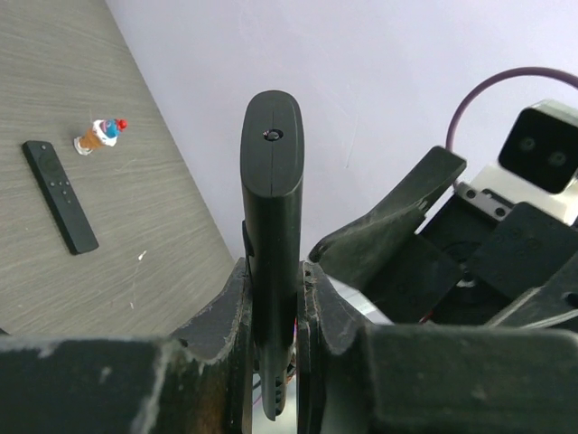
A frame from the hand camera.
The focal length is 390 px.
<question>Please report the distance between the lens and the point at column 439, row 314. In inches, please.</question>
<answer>8.8 in</answer>
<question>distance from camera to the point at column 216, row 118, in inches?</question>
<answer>33.9 in</answer>
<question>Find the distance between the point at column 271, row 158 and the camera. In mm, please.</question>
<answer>83 mm</answer>
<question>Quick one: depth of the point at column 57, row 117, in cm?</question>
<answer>54.7 cm</answer>
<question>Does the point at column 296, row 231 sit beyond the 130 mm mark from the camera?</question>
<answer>No</answer>
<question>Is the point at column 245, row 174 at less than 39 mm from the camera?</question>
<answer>No</answer>
